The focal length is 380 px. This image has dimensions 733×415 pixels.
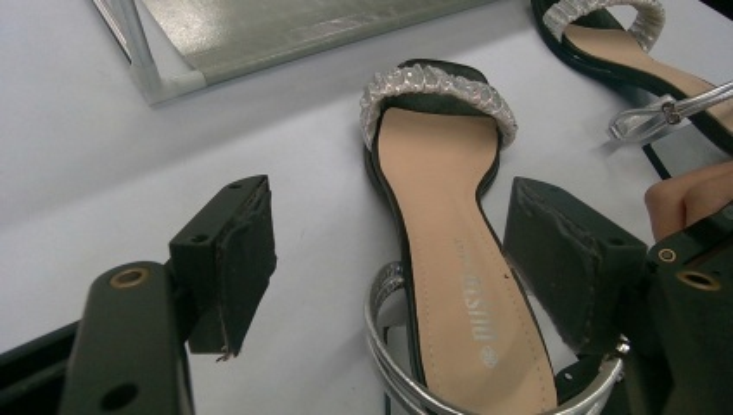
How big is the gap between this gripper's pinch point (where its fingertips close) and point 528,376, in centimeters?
8.6

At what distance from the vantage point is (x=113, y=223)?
18.0 centimetres

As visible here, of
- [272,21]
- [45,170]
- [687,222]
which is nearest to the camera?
[687,222]

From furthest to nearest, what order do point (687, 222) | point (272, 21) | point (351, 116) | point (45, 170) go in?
point (272, 21) → point (351, 116) → point (45, 170) → point (687, 222)

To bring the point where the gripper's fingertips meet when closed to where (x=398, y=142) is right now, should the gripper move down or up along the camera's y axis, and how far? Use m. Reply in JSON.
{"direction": "up", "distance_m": 0.033}

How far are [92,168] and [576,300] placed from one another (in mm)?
221

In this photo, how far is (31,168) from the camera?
0.185 m

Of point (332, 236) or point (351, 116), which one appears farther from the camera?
point (351, 116)

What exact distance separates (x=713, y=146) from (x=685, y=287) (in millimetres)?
277

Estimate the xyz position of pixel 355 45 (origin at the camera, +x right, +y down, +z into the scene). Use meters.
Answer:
(-0.009, -0.124, 0.287)

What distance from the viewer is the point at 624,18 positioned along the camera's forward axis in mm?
406

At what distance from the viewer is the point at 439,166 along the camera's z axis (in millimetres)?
214

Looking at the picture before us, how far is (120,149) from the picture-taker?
20.1cm

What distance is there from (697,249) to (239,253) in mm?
130

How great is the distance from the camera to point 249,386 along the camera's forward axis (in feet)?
0.515

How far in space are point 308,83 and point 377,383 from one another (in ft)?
0.625

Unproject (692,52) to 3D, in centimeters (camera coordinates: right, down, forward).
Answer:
(34.5, -16.4, 39.5)

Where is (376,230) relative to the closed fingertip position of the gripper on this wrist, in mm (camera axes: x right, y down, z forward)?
(0, 17, 100)

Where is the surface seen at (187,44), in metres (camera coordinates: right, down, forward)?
(-0.119, -0.109, 0.248)

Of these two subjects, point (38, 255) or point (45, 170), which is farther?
point (45, 170)

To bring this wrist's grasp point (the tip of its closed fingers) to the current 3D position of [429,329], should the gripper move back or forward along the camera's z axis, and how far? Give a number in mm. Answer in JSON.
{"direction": "forward", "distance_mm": 28}

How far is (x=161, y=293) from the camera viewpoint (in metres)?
0.067

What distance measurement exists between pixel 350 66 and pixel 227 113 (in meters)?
0.097

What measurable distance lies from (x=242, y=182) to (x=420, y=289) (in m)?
0.080

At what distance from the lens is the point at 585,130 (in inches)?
11.48

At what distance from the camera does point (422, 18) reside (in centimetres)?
31.9

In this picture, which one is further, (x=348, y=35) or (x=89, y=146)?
(x=348, y=35)
